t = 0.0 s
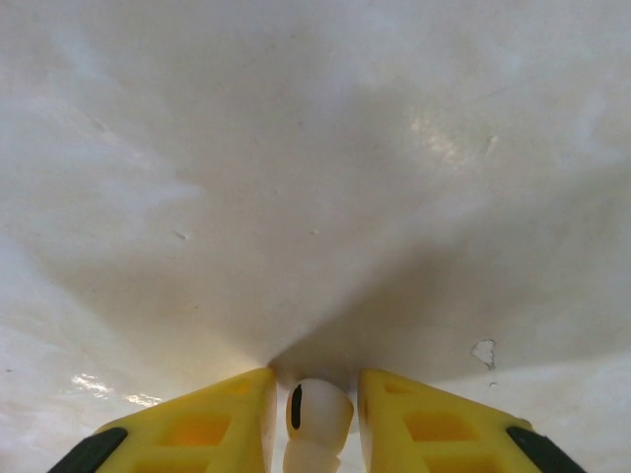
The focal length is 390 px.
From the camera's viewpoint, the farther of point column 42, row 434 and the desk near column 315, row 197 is point column 42, row 434.
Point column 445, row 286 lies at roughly 7.8cm from the camera.
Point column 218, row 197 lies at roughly 6.4cm from the camera.
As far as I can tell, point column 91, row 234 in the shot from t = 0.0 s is 6.6cm from the camera.
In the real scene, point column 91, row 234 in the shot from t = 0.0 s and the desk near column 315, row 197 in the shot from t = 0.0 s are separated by 3.9cm, point to point.
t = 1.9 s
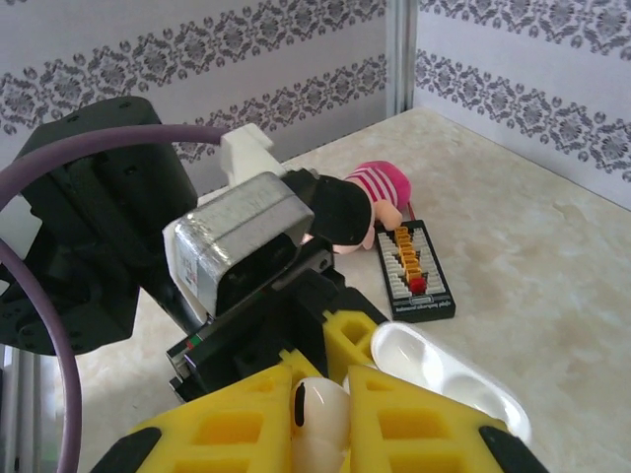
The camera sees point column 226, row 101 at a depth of 62.9cm.
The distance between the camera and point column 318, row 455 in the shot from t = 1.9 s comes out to 7.7cm.
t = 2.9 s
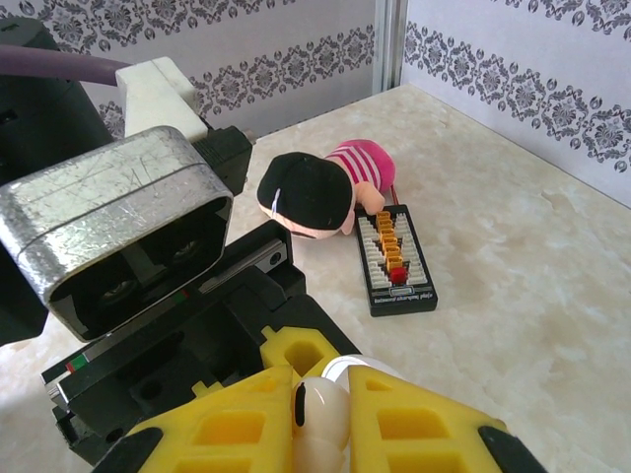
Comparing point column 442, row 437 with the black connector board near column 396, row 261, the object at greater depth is the black connector board near column 396, row 261.
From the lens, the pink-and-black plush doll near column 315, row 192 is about 40.6cm away.
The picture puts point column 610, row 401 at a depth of 32.4cm.
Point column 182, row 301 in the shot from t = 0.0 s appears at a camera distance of 7.6cm.
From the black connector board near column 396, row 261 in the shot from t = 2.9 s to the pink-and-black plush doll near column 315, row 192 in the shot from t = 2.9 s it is 11.3cm.
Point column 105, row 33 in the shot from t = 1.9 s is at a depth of 49.7cm.
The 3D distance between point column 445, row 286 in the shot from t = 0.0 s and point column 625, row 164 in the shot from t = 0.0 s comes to 3.7cm.
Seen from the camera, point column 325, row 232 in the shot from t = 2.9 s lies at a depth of 41.9cm.
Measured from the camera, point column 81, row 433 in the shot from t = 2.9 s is 12.6cm away.
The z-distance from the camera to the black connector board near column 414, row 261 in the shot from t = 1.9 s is 45.2cm.
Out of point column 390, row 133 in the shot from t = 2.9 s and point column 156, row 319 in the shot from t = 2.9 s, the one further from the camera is point column 390, row 133 in the shot from t = 2.9 s.
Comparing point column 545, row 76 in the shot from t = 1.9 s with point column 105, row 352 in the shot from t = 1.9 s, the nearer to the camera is point column 105, row 352 in the shot from t = 1.9 s.
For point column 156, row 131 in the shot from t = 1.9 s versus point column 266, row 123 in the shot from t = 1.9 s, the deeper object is point column 266, row 123 in the shot from t = 1.9 s.
